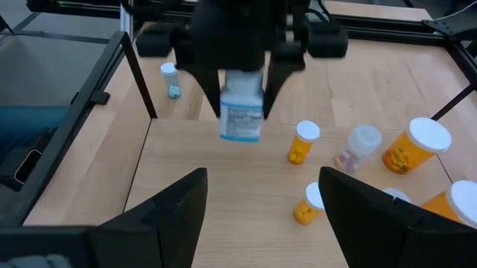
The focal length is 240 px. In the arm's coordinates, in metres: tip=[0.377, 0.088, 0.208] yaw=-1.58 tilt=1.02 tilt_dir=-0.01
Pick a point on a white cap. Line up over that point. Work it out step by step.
White cap: pixel (428, 134)
Going straight down, the gripper lands at: (247, 257)
Offset right in the picture ≈ 0.201 m
Offset up in the picture ≈ 0.114 m
Picture right, in the arm's axes = (cos(yaw), sin(yaw)) = (cos(-1.58), sin(-1.58)) = (-0.009, -1.000)
Picture up, in the arm's axes = (-sin(yaw), cos(yaw)) = (1.000, -0.009)
Move = offset right × picture right + offset up × picture up = 0.201 × (-0.009, -1.000) + 0.114 × (1.000, -0.009) = (0.112, -0.202) m
Target = tip + move = (0.377, 0.088) + (0.112, -0.202) = (0.489, -0.114) m
Length of the move = √(0.112² + (-0.202)²) = 0.231 m
Lined up already (within 0.02 m)? 0.231 ≥ 0.02, so no
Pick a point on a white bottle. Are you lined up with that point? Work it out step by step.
White bottle: pixel (242, 92)
Going straight down, the gripper lands at: (247, 257)
Offset right in the picture ≈ -0.007 m
Offset up in the picture ≈ 0.132 m
Picture right, in the arm's axes = (cos(yaw), sin(yaw)) = (cos(-1.58), sin(-1.58)) = (-0.009, -1.000)
Picture up, in the arm's axes = (-sin(yaw), cos(yaw)) = (1.000, -0.009)
Move = offset right × picture right + offset up × picture up = -0.007 × (-0.009, -1.000) + 0.132 × (1.000, -0.009) = (0.132, 0.006) m
Target = tip + move = (0.377, 0.088) + (0.132, 0.006) = (0.509, 0.094) m
Length of the move = √(0.132² + 0.006²) = 0.132 m
Lined up (within 0.02 m)? 0.132 ≥ 0.02, so no
